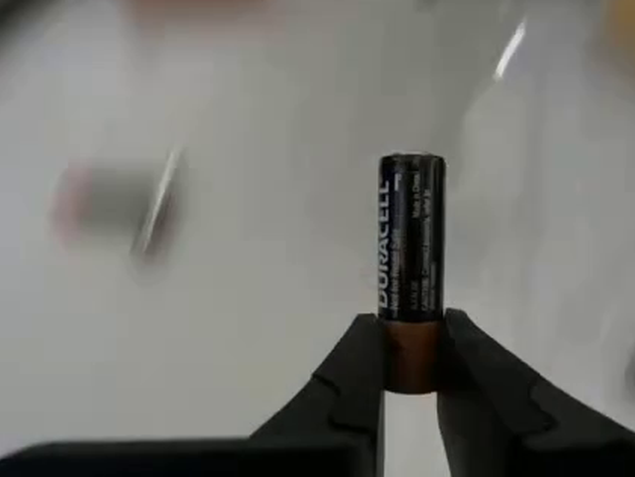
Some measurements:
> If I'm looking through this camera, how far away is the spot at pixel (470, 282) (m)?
Roughly 0.263 m
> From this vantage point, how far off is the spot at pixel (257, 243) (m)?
Roughly 0.280 m
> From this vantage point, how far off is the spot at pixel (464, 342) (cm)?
Roughly 8.4 cm
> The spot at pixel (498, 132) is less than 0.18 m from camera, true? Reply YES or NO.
NO
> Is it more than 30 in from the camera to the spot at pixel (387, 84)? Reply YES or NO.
NO
